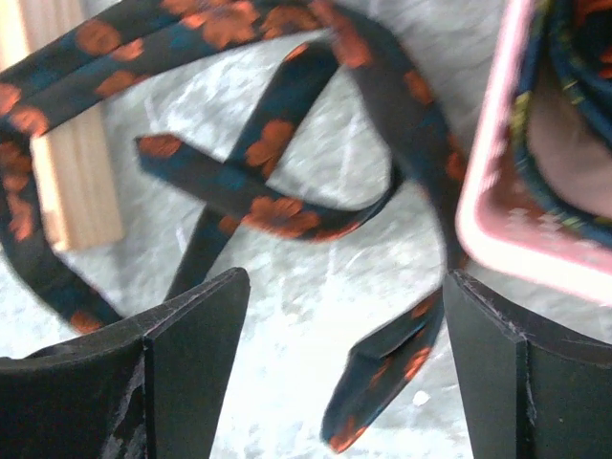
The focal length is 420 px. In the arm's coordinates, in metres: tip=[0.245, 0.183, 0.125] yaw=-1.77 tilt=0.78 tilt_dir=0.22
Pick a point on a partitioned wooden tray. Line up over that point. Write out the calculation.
Partitioned wooden tray: pixel (0, 29)
Where the gripper would land: (425, 227)
Error right in the picture ≈ -0.365 m
Error up in the picture ≈ 0.151 m
Picture right, in the arm's axes = (cos(yaw), sin(yaw)) = (cos(-1.77), sin(-1.77)) = (-0.198, -0.980)
Picture up, in the arm's axes = (-sin(yaw), cos(yaw)) = (0.980, -0.198)
Move = error right * picture right + error up * picture up = -0.365 * (-0.198, -0.980) + 0.151 * (0.980, -0.198) = (0.220, 0.328) m
New position = tip + move = (0.245, 0.183) + (0.220, 0.328) = (0.465, 0.511) m
Length of the move = sqrt(0.220^2 + 0.328^2) = 0.395 m
Lined up already (within 0.02 m)? 0.395 >= 0.02, so no
